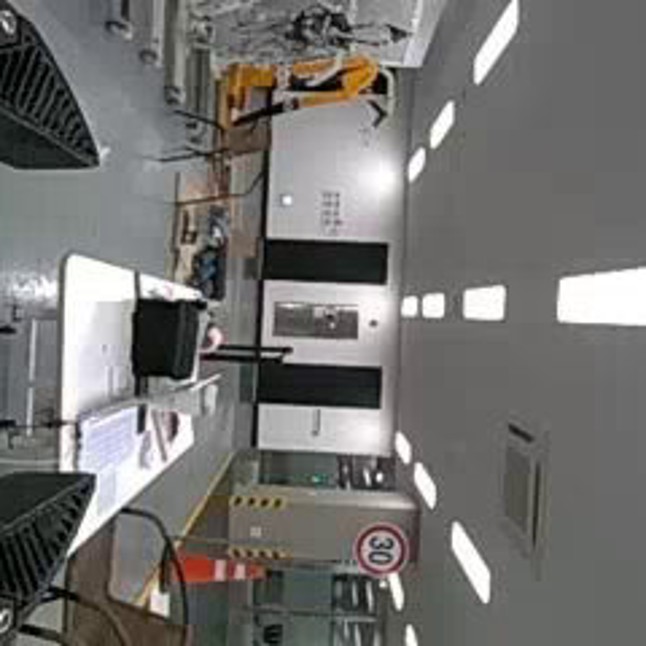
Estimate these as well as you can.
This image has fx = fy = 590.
If the round red-rimmed sign is handed over to where the orange traffic cone sits, which way does it travel in the image, right or left?
(1) right
(2) left
Answer: (2)
To avoid crossing, the arm entering from the image's right edge should take which object, the round red-rimmed sign or the orange traffic cone?
(1) the orange traffic cone
(2) the round red-rimmed sign
Answer: (2)
